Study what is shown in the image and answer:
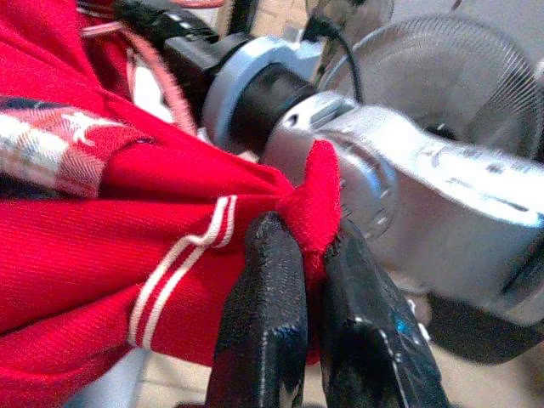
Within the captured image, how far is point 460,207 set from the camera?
0.126 m

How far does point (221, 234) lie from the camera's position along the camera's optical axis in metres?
0.101

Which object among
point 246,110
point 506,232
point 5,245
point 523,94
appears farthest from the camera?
point 523,94

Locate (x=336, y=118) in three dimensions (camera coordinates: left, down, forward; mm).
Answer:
(-30, -40, 160)

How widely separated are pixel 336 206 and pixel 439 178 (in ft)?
0.244

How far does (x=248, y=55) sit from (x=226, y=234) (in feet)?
0.331

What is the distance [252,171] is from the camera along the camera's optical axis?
11.7 centimetres

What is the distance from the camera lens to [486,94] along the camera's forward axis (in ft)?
1.669

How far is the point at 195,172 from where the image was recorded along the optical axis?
0.337 ft

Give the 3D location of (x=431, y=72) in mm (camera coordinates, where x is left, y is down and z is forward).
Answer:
(-260, -213, 548)

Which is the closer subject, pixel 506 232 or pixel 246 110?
pixel 506 232

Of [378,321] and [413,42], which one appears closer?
[378,321]

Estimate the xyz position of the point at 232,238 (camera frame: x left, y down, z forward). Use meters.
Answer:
(0.012, 0.011, 0.103)

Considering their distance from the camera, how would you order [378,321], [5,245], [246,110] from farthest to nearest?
[246,110], [5,245], [378,321]

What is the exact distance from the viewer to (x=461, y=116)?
1.764ft

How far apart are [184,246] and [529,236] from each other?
12.4 cm

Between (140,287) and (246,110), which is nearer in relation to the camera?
(140,287)

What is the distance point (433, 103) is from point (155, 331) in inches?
23.39

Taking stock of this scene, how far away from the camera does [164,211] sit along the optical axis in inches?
3.80

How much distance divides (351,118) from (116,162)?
104 mm

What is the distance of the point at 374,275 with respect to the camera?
0.068 metres

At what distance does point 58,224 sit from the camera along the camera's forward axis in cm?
9.2

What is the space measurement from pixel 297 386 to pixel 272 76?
146 millimetres
